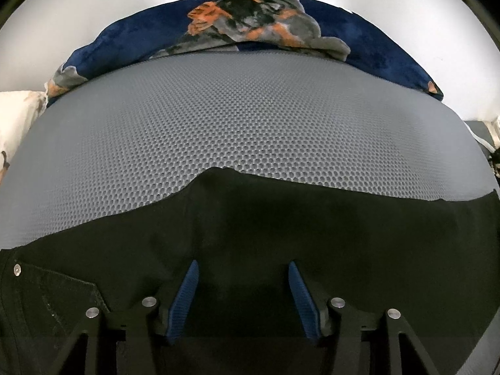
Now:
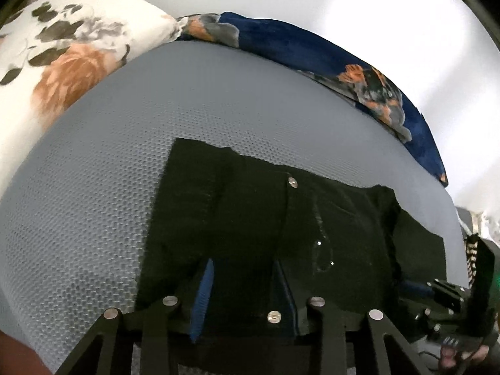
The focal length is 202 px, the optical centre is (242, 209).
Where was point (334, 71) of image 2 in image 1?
[179, 29]
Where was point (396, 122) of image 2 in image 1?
[308, 36]
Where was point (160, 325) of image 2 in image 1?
on the gripper
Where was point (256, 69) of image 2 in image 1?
[91, 96]
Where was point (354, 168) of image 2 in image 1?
[182, 155]
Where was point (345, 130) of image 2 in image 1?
[192, 95]
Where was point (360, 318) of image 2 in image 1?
on the gripper
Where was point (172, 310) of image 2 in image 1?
on the gripper
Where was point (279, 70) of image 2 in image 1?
[121, 76]
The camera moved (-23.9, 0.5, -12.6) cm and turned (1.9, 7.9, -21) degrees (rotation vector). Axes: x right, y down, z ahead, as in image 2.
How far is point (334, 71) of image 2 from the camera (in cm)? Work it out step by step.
Same point in image 1: (179, 29)
Lens distortion: too large to triangulate
Depth by eye ≈ 35.5 cm
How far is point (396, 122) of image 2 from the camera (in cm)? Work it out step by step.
Same point in image 1: (308, 36)
Lens distortion: too large to triangulate
Depth by eye ≈ 38.5 cm
